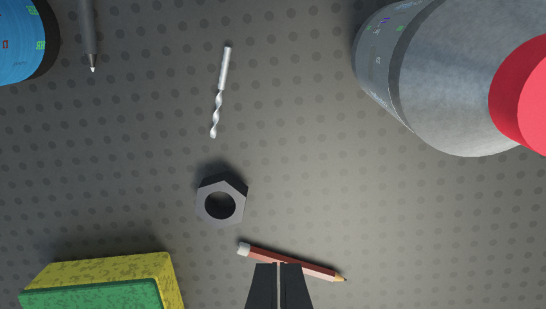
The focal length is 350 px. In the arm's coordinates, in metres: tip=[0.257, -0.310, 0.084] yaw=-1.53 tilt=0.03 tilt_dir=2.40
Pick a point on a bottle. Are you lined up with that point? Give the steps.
Bottle: pixel (459, 71)
Going straight down, the gripper lands at: (282, 146)
Offset right in the image ≈ 0.054 m
Offset up in the image ≈ 0.062 m
Image right, in the arm's axes = (cos(yaw), sin(yaw)) = (cos(-1.53), sin(-1.53)) = (0.041, -0.999)
Image up, in the arm's axes = (-sin(yaw), cos(yaw)) = (0.999, 0.041)
Move = offset right * image right + offset up * image up = 0.054 * (0.041, -0.999) + 0.062 * (0.999, 0.041) = (0.064, -0.051) m
New position = tip + move = (0.257, -0.310) + (0.064, -0.051) = (0.321, -0.361) m
Distance to move = sqrt(0.064^2 + (-0.051)^2) = 0.082 m
Lined up (within 0.02 m)? 0.082 >= 0.02, so no
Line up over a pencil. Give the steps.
Pencil: pixel (279, 257)
Going straight down, the gripper lands at: (282, 146)
Offset right in the image ≈ -0.003 m
Offset up in the image ≈ -0.083 m
Image right, in the arm's axes = (cos(yaw), sin(yaw)) = (cos(-1.53), sin(-1.53)) = (0.041, -0.999)
Image up, in the arm's axes = (-sin(yaw), cos(yaw)) = (0.999, 0.041)
Move = offset right * image right + offset up * image up = -0.003 * (0.041, -0.999) + (-0.083) * (0.999, 0.041) = (-0.083, 0.000) m
New position = tip + move = (0.257, -0.310) + (-0.083, 0.000) = (0.174, -0.310) m
Distance to move = sqrt((-0.083)^2 + 0.000^2) = 0.083 m
Already lined up (within 0.02 m)? 0.083 >= 0.02, so no
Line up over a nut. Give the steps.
Nut: pixel (216, 211)
Going straight down, the gripper lands at: (282, 146)
Offset right in the image ≈ -0.046 m
Offset up in the image ≈ -0.044 m
Image right, in the arm's axes = (cos(yaw), sin(yaw)) = (cos(-1.53), sin(-1.53)) = (0.041, -0.999)
Image up, in the arm's axes = (-sin(yaw), cos(yaw)) = (0.999, 0.041)
Move = offset right * image right + offset up * image up = -0.046 * (0.041, -0.999) + (-0.044) * (0.999, 0.041) = (-0.046, 0.044) m
New position = tip + move = (0.257, -0.310) + (-0.046, 0.044) = (0.211, -0.266) m
Distance to move = sqrt((-0.046)^2 + 0.044^2) = 0.064 m
Already lined up (within 0.02 m)? 0.064 >= 0.02, so no
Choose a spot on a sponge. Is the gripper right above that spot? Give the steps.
Sponge: pixel (105, 284)
Going straight down, the gripper lands at: (282, 146)
Offset right in the image ≈ -0.119 m
Offset up in the image ≈ -0.086 m
Image right, in the arm's axes = (cos(yaw), sin(yaw)) = (cos(-1.53), sin(-1.53)) = (0.041, -0.999)
Image up, in the arm's axes = (-sin(yaw), cos(yaw)) = (0.999, 0.041)
Move = offset right * image right + offset up * image up = -0.119 * (0.041, -0.999) + (-0.086) * (0.999, 0.041) = (-0.091, 0.115) m
New position = tip + move = (0.257, -0.310) + (-0.091, 0.115) = (0.166, -0.195) m
Distance to move = sqrt((-0.091)^2 + 0.115^2) = 0.147 m
Lined up (within 0.02 m)? 0.147 >= 0.02, so no
